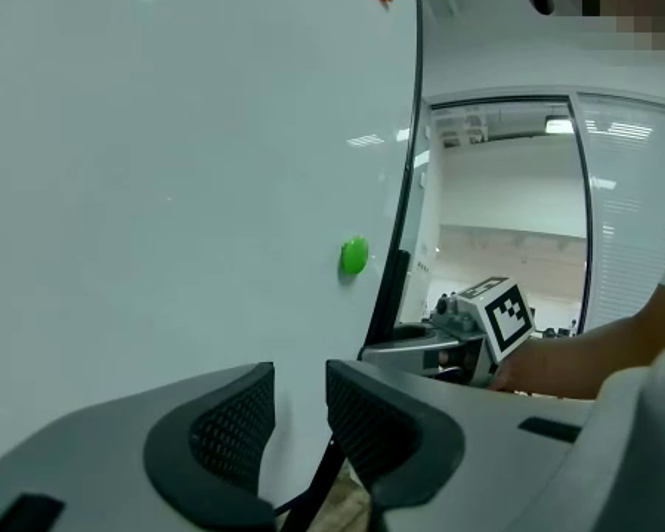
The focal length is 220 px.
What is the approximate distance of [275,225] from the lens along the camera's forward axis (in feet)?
0.36

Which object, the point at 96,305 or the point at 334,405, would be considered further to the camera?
the point at 334,405

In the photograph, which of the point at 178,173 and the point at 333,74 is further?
the point at 333,74

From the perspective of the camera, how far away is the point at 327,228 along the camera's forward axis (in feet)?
0.47

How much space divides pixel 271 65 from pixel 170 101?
5.9 centimetres

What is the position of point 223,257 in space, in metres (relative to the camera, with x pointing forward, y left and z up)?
(0.090, 0.047, 0.003)

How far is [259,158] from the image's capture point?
9.5cm

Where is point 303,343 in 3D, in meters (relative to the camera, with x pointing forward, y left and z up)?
(0.146, 0.019, -0.053)

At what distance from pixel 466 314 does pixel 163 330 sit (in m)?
0.27

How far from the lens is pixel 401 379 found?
8.4cm

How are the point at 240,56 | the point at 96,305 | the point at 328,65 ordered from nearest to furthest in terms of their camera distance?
the point at 96,305 → the point at 240,56 → the point at 328,65

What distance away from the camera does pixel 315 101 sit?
116 mm

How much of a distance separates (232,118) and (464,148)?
3.41 meters

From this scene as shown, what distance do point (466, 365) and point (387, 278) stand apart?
121 mm

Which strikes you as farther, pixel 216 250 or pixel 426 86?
pixel 426 86

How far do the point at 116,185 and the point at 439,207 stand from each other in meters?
3.03

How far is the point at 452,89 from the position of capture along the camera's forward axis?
1.14 metres

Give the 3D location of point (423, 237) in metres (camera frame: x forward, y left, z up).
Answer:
(2.226, -0.924, 0.285)

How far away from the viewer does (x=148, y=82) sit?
0.160 ft

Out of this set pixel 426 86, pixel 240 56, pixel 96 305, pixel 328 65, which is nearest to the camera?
pixel 96 305

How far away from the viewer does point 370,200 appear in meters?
0.18

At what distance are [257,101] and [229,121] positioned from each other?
0.02m

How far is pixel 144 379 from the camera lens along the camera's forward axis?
0.08 meters
